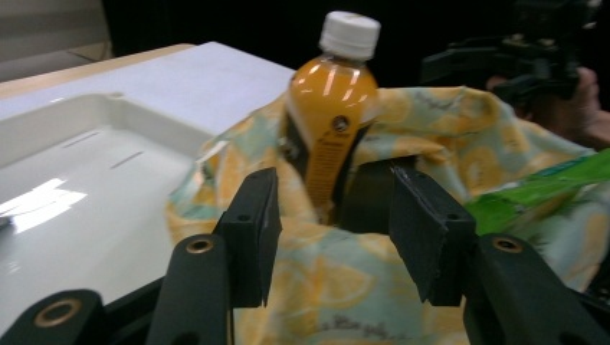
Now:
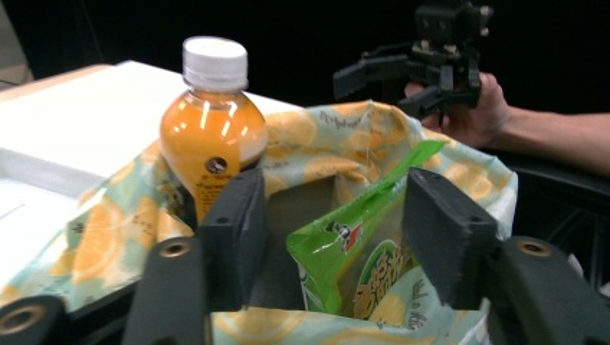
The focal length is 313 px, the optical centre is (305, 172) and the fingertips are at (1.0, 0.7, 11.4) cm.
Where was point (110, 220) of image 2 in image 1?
[237, 164]
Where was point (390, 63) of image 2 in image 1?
[479, 54]
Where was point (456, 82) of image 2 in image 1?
[553, 72]
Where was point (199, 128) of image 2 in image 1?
[324, 91]
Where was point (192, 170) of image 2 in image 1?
[316, 126]
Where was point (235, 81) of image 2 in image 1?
[365, 50]
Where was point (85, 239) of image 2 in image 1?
[221, 176]
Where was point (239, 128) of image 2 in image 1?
[359, 94]
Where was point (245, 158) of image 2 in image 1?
[364, 121]
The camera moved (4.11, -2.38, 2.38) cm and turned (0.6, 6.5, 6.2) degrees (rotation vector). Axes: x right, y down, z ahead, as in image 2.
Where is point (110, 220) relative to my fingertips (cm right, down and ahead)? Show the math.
Same point in image 1: (237, 164)
Lens distortion: small
With the camera's turn undone = (237, 164) rotated by (-0.6, -6.5, -6.2) degrees = (198, 177)
Parallax in x = 198 - 110 = 88 px
Pixels from centre = 198 - 305 = -107 px
Depth = (focal length × move right - pixels from centre × move ahead) / parallax = (313 × 4.11 - (-107) × 2.38) / 88 = (1286.43 - (-254.66)) / 88 = 1541.09 / 88 = 17.5 cm
Right of the camera = (x - centre x) × depth / focal length = (110 - 305) × 17.5 / 313 = -10.9 cm
Down from the camera = (y - centre y) × depth / focal length = (220 - 172) × 17.5 / 313 = 2.7 cm
From the fingertips = (right, down, depth) - fingertips = (-10.9, 2.7, 17.5) - (1.0, 0.7, 11.4) = (-11.9, 2.0, 6.1) cm
Between the fingers? no
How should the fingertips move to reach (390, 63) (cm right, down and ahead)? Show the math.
Same point in image 1: (479, 54)
Lens distortion: small
With the camera's turn undone = (479, 54) rotated by (-0.6, -6.5, -6.2) degrees = (422, 48)
Parallax in x = 422 - 390 = 32 px
Pixels from centre = 422 - 305 = 117 px
Depth = (focal length × move right - pixels from centre × move ahead) / parallax = (313 × 4.11 - 117 × 2.38) / 32 = (1286.43 - 278.46) / 32 = 1007.97 / 32 = 31.5 cm
Right of the camera = (x - centre x) × depth / focal length = (390 - 305) × 31.5 / 313 = 8.6 cm
Down from the camera = (y - centre y) × depth / focal length = (63 - 172) × 31.5 / 313 = -11.0 cm
From the fingertips = (right, down, depth) - fingertips = (8.6, -11.0, 31.5) - (1.0, 0.7, 11.4) = (7.6, -11.7, 20.1) cm
Between the fingers? no
